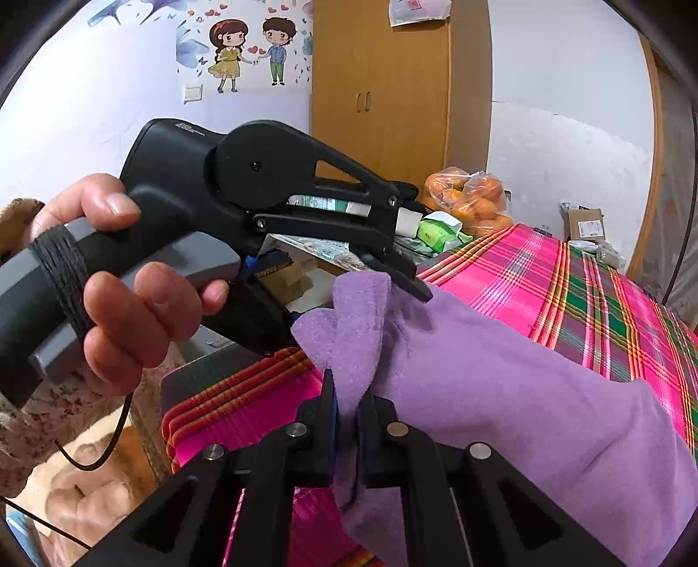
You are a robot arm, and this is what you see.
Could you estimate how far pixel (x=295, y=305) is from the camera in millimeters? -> 1454 mm
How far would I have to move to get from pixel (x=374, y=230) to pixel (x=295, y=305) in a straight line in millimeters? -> 1355 mm
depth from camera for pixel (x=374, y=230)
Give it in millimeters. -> 131 mm
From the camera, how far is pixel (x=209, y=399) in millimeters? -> 162 mm
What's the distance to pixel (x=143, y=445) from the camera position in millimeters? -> 340 mm
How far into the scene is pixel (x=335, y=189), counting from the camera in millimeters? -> 112 mm
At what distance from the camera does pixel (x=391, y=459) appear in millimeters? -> 69 mm
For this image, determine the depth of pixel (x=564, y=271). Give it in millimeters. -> 333 mm
